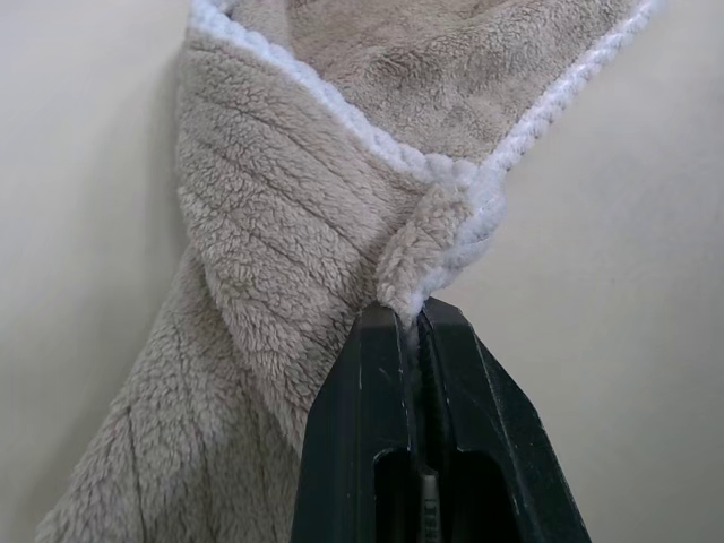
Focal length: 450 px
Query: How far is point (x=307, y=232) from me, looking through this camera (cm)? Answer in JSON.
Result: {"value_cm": 9.6}
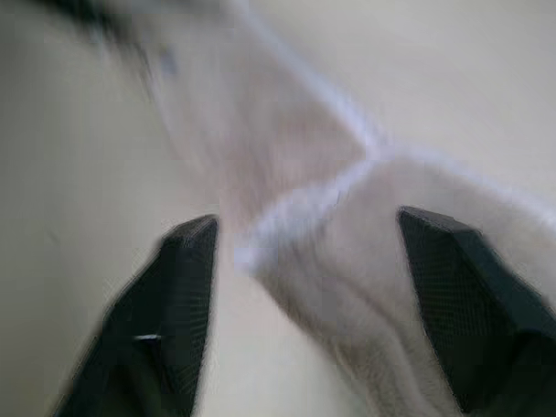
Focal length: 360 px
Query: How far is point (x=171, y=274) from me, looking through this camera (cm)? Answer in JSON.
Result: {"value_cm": 6.9}
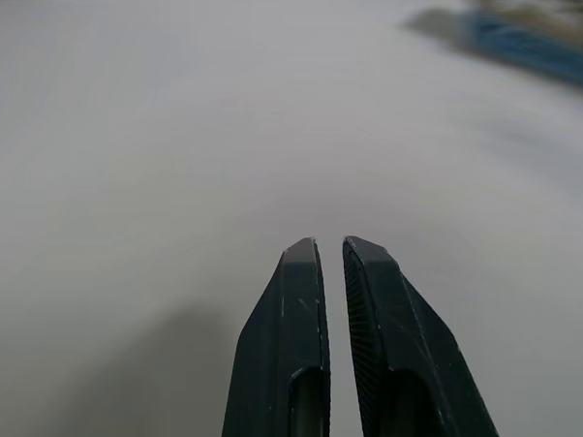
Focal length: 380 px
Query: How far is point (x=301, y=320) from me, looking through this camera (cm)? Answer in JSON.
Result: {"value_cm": 6.5}
